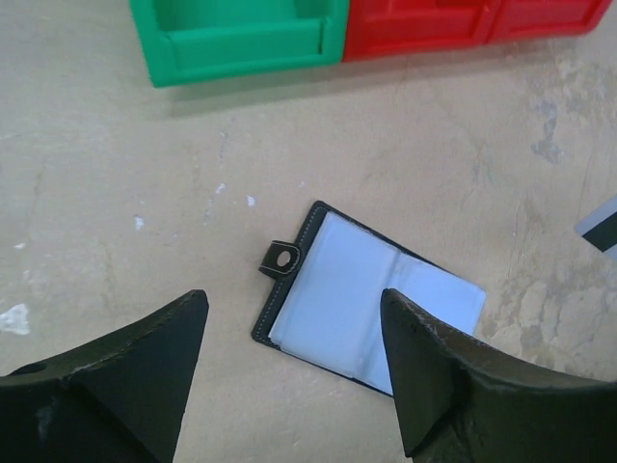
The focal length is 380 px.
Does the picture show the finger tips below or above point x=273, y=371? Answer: above
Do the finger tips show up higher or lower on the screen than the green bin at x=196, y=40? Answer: lower
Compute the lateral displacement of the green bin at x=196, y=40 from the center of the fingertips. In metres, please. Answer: left by 0.056 m
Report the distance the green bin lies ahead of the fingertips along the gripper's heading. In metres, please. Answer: 0.136 m
